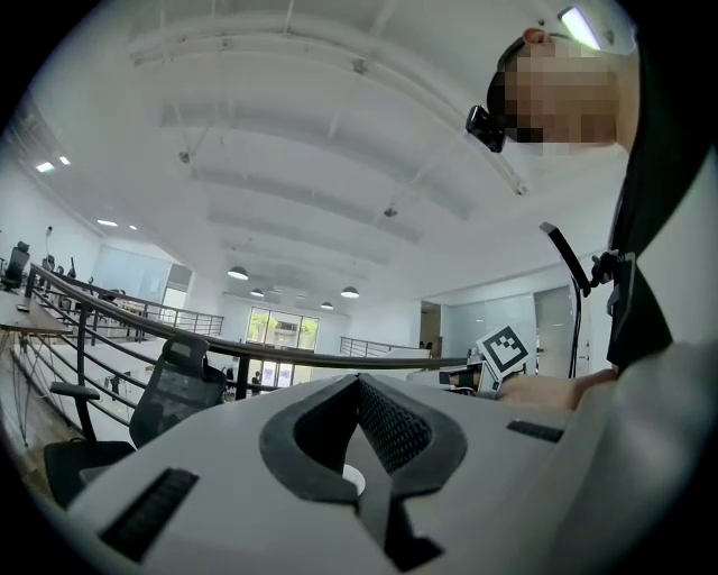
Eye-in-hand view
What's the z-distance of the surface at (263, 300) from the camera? The depth is 7.08 m.
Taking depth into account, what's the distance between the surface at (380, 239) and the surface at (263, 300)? Looks like 5.82 m.
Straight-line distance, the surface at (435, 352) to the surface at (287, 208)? 4.99 m
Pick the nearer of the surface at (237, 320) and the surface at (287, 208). That's the surface at (287, 208).
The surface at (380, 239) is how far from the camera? The surface at (380, 239) sits about 4.77 m away.
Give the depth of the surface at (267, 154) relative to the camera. Around 2.39 m.
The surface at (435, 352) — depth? Roughly 3.60 m.
